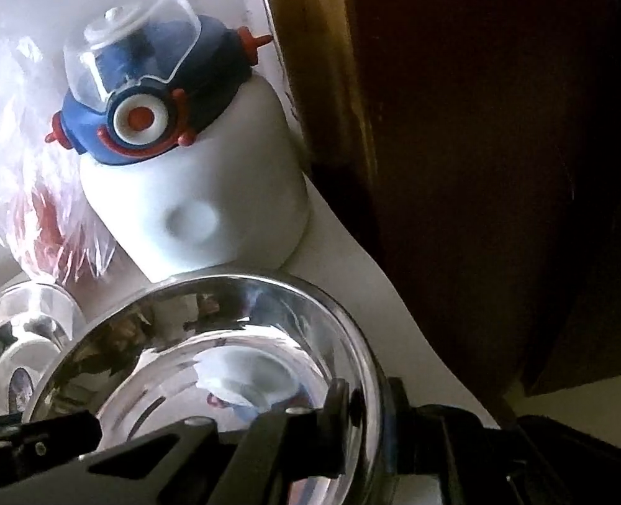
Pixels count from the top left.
(1) Tell me which of the spot at pixel (x=577, y=144) and the spot at pixel (x=182, y=204) is more distant from the lens.
A) the spot at pixel (x=182, y=204) B) the spot at pixel (x=577, y=144)
Solution: B
(2) Find the distance between the spot at pixel (x=104, y=461) and the camera.
A) 7.2 cm B) 4.0 cm
Solution: A
(3) depth of the spot at pixel (x=13, y=46)
A) 19.7 cm B) 9.1 cm C) 92.8 cm D) 42.8 cm
Solution: A
(4) Estimate depth: the spot at pixel (x=54, y=333).
A) 27.5 cm B) 16.1 cm
Solution: A
